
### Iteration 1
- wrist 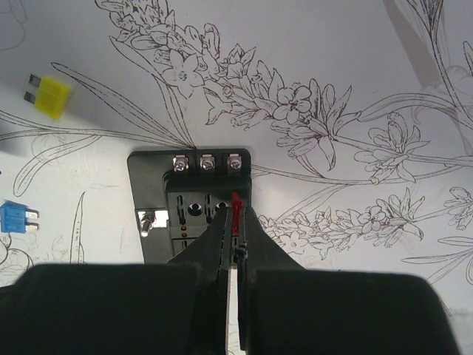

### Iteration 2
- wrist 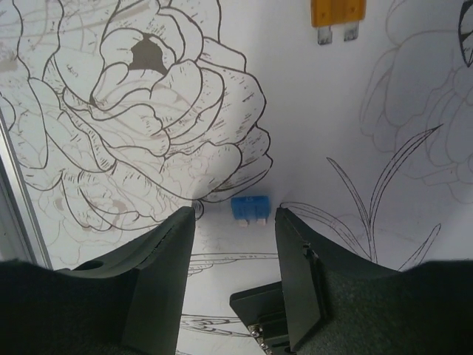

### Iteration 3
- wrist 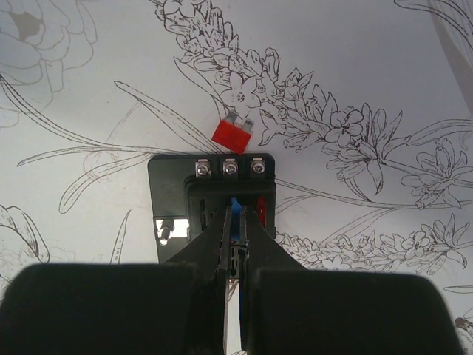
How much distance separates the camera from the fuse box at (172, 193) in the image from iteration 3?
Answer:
Looks like 16.6 cm.
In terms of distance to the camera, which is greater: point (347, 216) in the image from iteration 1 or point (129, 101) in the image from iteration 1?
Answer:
That would be point (347, 216) in the image from iteration 1.
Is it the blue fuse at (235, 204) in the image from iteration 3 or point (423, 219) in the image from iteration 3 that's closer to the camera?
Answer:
That's the blue fuse at (235, 204) in the image from iteration 3.
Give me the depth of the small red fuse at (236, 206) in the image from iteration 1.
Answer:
Close to 14.3 cm.
